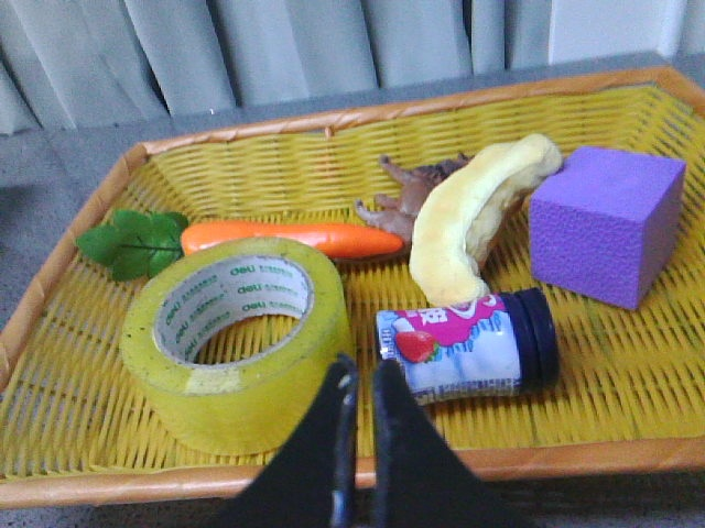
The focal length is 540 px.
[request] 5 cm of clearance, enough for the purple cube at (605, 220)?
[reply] No
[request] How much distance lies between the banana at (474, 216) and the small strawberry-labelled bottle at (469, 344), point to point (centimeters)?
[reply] Approx. 9.6 cm
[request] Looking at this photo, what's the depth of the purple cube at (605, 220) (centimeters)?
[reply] Approx. 26.7 cm
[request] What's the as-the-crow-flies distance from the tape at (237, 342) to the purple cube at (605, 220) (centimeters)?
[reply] Approx. 21.3 cm
